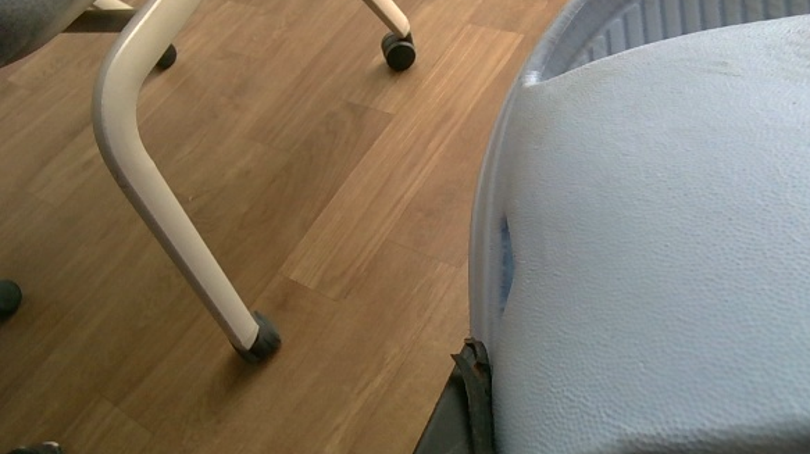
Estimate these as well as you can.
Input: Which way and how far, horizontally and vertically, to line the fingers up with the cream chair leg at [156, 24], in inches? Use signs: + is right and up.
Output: -9.0, 0.0
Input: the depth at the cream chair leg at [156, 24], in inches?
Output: 16.7
